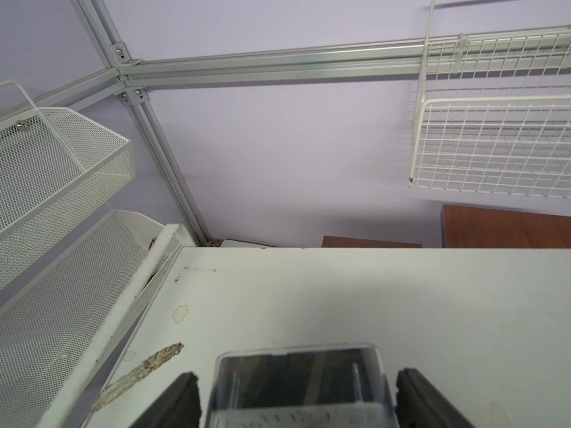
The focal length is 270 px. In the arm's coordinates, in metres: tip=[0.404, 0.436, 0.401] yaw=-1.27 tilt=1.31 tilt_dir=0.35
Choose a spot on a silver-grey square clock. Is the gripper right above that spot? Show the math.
Silver-grey square clock: at (299, 395)
Where the gripper would land: (297, 384)
Error right in the picture ~ 0.002 m
Error up in the picture ~ -0.007 m
Picture right, in the arm's axes = (cos(yaw), sin(yaw)) = (cos(-1.27), sin(-1.27)) = (0.296, -0.955)
Picture up, in the arm's axes = (-sin(yaw), cos(yaw)) = (0.955, 0.296)
Move = error right * picture right + error up * picture up = 0.002 * (0.296, -0.955) + (-0.007) * (0.955, 0.296) = (-0.006, -0.004) m
Goal = tip + move = (0.404, 0.436) + (-0.006, -0.004) = (0.398, 0.432) m
Length of the move = sqrt((-0.006)**2 + (-0.004)**2) = 0.007 m
Lined up (within 0.02 m)? 0.007 < 0.02, so yes
